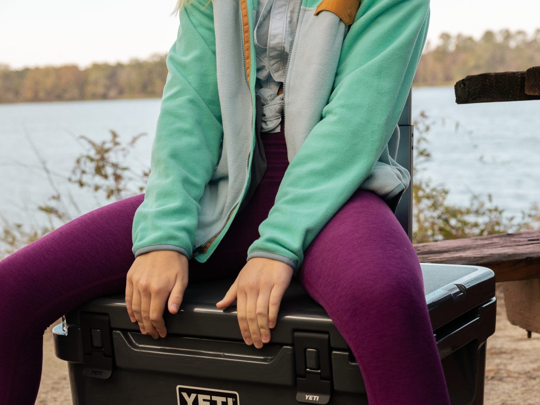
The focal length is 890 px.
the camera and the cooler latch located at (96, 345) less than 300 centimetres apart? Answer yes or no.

yes

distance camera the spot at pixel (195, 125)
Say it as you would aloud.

one hundred seventy-seven centimetres

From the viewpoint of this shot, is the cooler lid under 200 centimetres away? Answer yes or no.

yes

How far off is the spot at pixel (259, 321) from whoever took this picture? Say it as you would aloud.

one hundred forty-five centimetres

